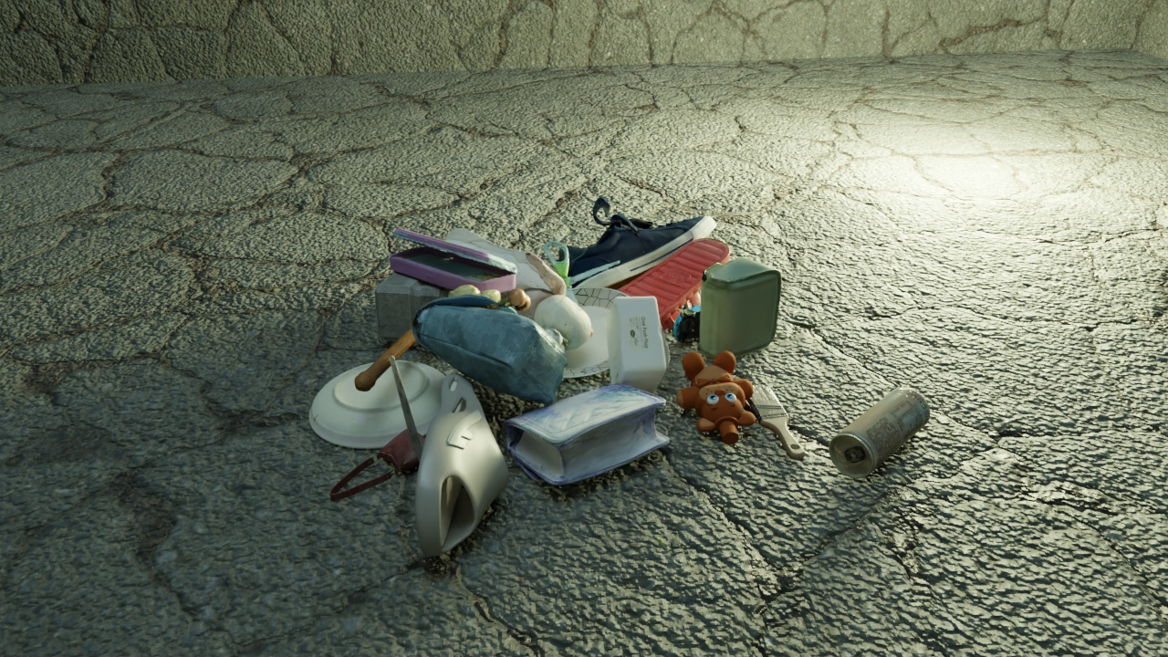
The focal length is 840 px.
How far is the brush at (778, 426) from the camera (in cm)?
99.7
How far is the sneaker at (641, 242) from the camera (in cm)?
131.7
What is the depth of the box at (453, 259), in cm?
116.7
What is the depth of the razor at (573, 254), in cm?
136.4
